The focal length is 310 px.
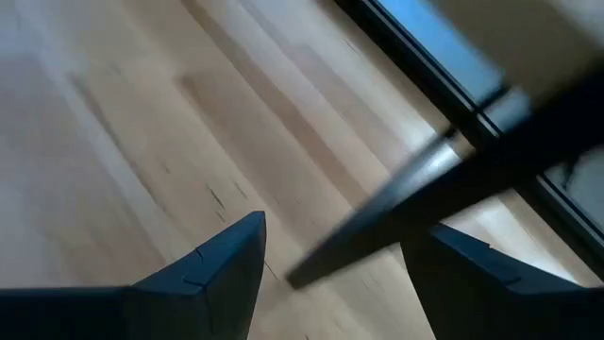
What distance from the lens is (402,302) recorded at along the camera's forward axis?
6.86 inches

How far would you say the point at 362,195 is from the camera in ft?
0.653

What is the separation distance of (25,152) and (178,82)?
0.275 feet

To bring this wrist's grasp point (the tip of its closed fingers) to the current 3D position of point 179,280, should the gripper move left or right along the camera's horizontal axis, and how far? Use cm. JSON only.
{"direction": "left", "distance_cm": 3.6}

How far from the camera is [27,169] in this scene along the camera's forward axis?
5.40 inches

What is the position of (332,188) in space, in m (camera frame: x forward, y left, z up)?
(0.193, -0.015, -0.011)

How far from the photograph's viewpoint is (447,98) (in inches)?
10.51

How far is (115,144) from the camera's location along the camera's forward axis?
0.515ft

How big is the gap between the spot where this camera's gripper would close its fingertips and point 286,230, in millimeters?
66

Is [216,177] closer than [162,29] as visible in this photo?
Yes

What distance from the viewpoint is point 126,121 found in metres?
0.165

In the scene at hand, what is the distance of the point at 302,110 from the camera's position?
0.213 m

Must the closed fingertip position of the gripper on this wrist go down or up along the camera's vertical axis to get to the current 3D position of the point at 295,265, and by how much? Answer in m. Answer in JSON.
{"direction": "down", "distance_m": 0.031}

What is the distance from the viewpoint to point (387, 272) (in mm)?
180

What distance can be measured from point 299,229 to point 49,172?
0.124 metres

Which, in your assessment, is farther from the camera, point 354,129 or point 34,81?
point 354,129

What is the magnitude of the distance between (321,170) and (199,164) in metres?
0.074

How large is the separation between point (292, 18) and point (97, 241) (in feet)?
0.708

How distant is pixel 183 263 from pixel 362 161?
0.160 meters

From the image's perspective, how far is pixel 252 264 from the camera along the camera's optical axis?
8.7cm

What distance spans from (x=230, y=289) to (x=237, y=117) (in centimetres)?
13.8

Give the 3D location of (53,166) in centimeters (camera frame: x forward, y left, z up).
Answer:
(14.2, 12.0, 0.2)

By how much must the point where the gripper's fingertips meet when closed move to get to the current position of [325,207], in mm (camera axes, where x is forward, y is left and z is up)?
(76, 1, -3)

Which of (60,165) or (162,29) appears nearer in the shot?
(60,165)

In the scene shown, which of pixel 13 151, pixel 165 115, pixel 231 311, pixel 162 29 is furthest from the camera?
pixel 162 29

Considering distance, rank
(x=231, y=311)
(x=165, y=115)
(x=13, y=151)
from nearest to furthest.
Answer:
(x=231, y=311) → (x=13, y=151) → (x=165, y=115)

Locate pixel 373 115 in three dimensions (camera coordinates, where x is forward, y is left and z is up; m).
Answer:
(0.237, -0.050, 0.043)
